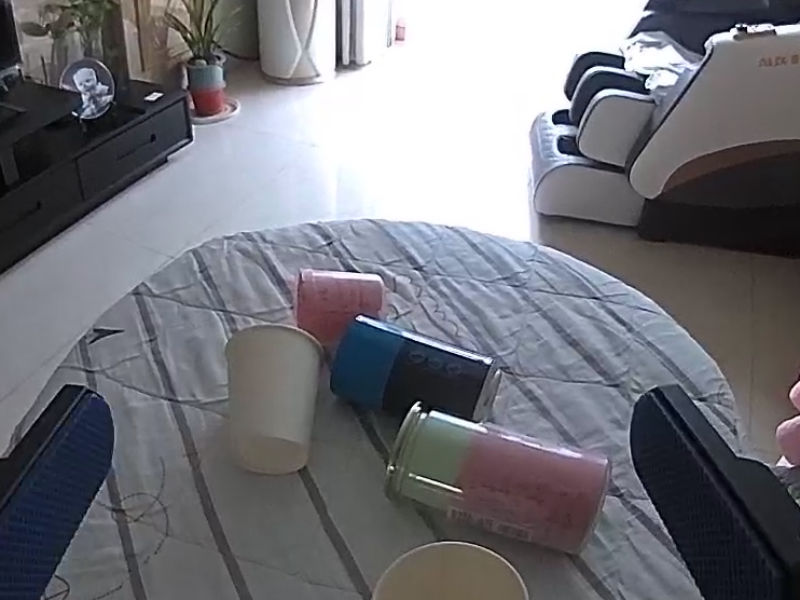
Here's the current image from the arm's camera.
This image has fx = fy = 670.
(1) How much is the width of the blue-and-black can?
[A] 5.7 cm [B] 9.9 cm [C] 29.2 cm [D] 17.0 cm
Solution: A
(2) Tell me how long the blue-and-black can is, end to end.
[A] 11.4 cm [B] 7.7 cm [C] 5.2 cm
Solution: A
